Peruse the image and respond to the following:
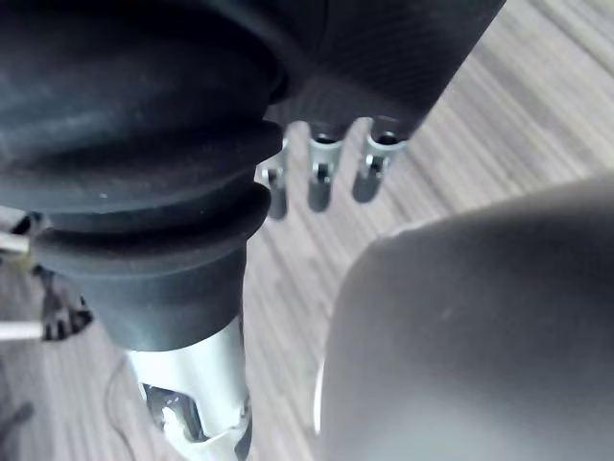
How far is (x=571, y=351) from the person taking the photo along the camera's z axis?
9.8cm

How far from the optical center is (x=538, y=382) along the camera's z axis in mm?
99

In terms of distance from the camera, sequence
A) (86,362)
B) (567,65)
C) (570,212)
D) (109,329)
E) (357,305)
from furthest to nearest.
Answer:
(86,362) > (567,65) > (357,305) > (570,212) > (109,329)

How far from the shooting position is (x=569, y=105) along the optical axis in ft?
1.736

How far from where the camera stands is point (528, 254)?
0.102 metres

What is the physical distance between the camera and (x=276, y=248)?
2.381 ft

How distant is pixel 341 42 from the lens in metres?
0.062

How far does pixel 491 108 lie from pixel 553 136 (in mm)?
123

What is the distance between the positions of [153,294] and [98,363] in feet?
3.623

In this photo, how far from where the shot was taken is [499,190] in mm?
551

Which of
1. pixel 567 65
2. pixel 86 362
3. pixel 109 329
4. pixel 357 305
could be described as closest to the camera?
pixel 109 329

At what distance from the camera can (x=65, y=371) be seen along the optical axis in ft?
3.200

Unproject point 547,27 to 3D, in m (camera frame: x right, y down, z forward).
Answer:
(0.502, -0.428, 0.567)

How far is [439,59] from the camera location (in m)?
0.073

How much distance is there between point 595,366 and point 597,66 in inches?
28.59

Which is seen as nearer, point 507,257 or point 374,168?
point 507,257

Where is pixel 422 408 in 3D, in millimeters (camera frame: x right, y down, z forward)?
(50, 67, 115)

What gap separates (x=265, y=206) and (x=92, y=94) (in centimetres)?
4.1

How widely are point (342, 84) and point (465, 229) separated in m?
0.099

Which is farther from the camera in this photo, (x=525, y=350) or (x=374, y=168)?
(x=374, y=168)

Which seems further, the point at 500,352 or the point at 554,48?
the point at 554,48

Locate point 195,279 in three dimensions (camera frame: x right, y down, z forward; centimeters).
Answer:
(-2.4, 0.9, 6.7)
